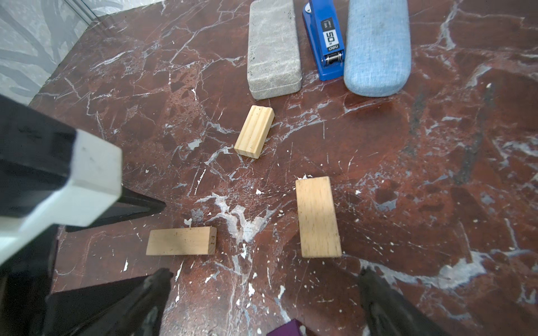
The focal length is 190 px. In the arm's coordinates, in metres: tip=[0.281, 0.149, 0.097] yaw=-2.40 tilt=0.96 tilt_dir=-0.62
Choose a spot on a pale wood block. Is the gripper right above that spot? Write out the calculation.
Pale wood block: pixel (189, 240)
Where the gripper would land: (289, 273)
Error right in the picture ≈ -0.098 m
Error up in the picture ≈ 0.029 m
Picture right, in the arm's axes = (cos(yaw), sin(yaw)) = (cos(-2.40), sin(-2.40)) = (-0.737, -0.675)
Picture up, in the arm's axes = (-sin(yaw), cos(yaw)) = (0.675, -0.737)
Move = error right × picture right + error up × picture up = -0.098 × (-0.737, -0.675) + 0.029 × (0.675, -0.737) = (0.092, 0.045) m
New position = tip + move = (0.281, 0.149) + (0.092, 0.045) = (0.373, 0.194) m
Distance to move = √(0.092² + 0.045²) = 0.102 m
Lined up (within 0.02 m)? 0.102 ≥ 0.02, so no
